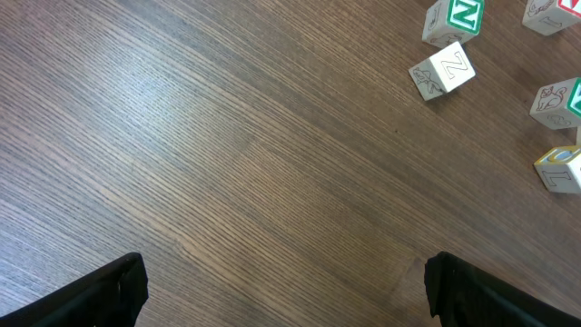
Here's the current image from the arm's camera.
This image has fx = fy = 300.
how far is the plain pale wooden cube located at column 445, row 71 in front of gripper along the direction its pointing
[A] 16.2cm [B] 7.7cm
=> A
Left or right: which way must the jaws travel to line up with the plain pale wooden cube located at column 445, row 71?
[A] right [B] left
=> A
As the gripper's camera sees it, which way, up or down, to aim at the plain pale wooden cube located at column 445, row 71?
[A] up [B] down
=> A
